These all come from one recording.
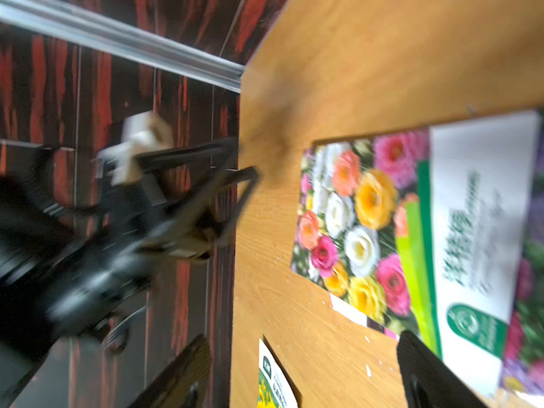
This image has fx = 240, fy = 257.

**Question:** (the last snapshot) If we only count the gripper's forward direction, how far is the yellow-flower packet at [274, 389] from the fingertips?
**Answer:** around 0.114 meters

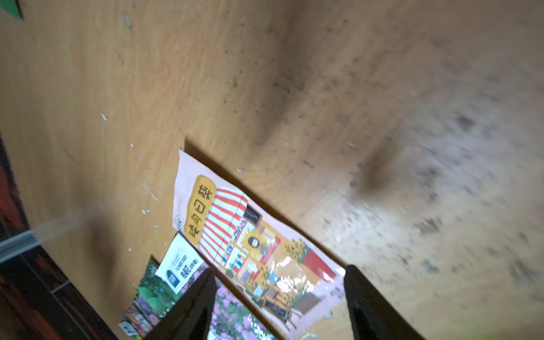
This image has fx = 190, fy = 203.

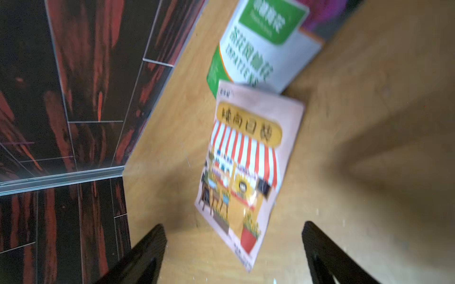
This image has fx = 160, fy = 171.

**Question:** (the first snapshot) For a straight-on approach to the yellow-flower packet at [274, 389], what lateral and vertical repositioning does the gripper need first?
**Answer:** 0.032 meters left, then 0.240 meters down

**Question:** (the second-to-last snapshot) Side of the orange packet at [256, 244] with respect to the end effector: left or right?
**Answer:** left

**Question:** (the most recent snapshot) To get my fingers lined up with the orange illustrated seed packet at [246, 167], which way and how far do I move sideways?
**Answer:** 0.016 meters right

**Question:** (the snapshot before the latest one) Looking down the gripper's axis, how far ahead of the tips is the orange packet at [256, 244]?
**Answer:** around 0.062 meters

